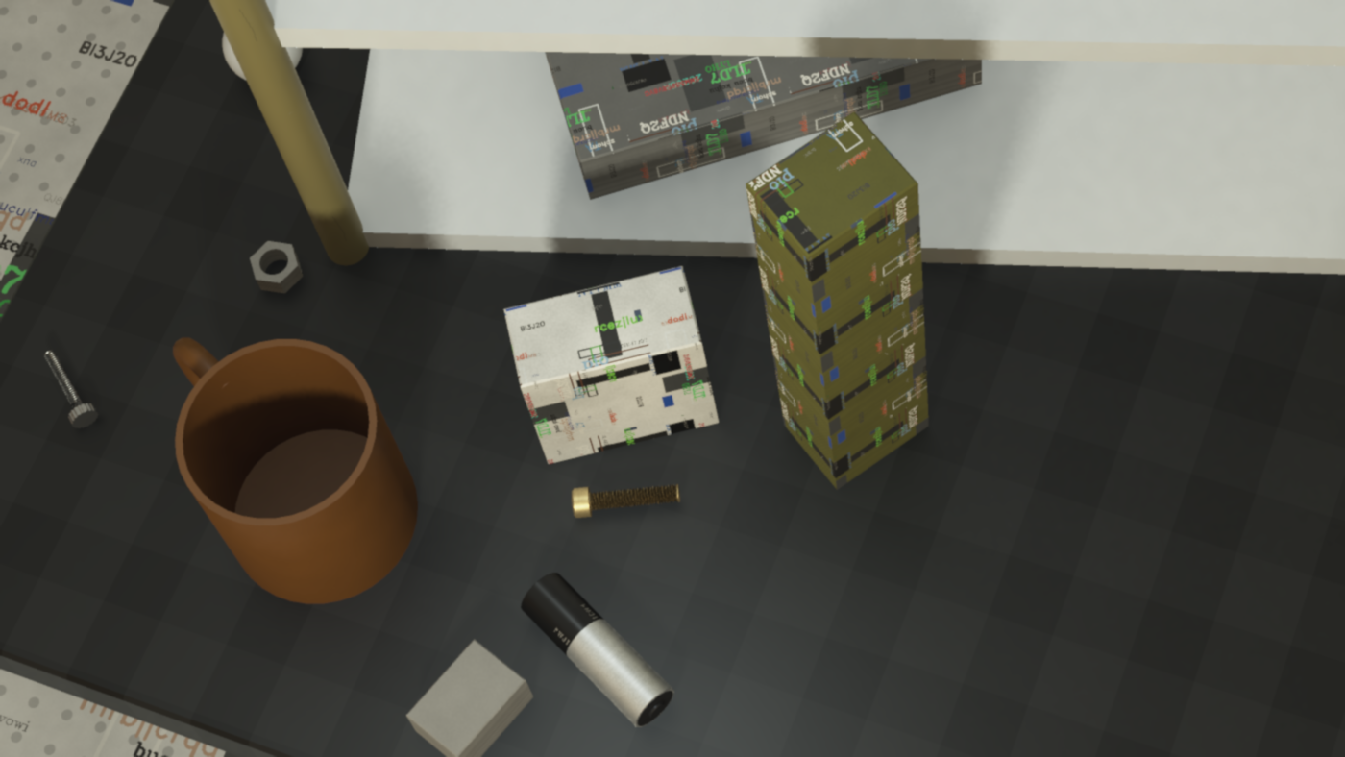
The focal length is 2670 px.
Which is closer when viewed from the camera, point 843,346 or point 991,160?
point 843,346

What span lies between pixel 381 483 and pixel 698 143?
0.681ft

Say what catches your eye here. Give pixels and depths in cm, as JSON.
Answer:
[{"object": "box", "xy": [843, 297], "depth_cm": 96.3}, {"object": "mug", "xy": [289, 460], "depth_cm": 113.1}]

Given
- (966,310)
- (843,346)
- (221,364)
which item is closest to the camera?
(843,346)

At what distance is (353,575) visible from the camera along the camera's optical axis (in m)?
1.090

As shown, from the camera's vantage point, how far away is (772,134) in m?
1.153

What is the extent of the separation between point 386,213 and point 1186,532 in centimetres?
36.9

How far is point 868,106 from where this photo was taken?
115.4 cm

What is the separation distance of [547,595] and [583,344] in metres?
0.103

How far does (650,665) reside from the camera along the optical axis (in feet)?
3.540

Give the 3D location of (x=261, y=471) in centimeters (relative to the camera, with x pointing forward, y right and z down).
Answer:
(113.0, -17.4, 3.9)

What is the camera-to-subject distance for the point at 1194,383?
3.633 ft

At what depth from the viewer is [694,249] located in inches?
45.36

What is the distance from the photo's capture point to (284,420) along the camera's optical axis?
112.0 centimetres

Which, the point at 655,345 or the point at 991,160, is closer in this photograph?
the point at 655,345

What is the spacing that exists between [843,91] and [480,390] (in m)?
0.200

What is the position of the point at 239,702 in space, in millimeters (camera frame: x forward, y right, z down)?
(1091, -176, 132)

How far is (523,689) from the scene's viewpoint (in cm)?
106.3
